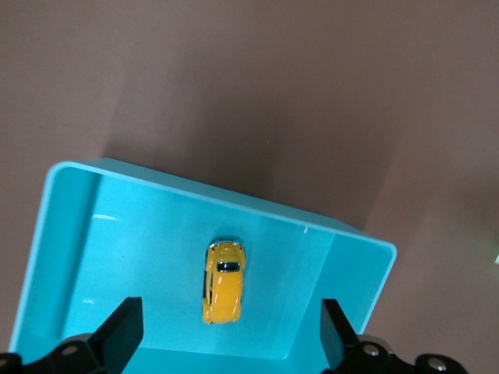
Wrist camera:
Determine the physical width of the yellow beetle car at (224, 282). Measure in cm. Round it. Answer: approx. 4 cm
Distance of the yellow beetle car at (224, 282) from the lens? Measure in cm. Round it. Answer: approx. 34 cm
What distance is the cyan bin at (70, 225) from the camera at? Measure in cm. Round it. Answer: approx. 28 cm
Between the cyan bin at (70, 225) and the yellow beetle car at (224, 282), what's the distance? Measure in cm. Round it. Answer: approx. 17 cm
